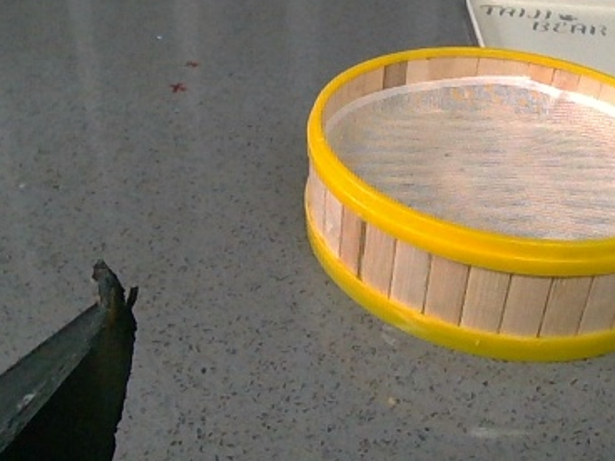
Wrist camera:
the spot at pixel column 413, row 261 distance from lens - 29.5 centimetres
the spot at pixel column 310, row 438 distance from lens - 27.6 centimetres
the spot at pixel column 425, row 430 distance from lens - 27.8 centimetres
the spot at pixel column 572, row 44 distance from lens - 63.9 centimetres
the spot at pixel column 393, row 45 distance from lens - 61.6 centimetres
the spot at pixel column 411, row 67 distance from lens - 43.3 centimetres
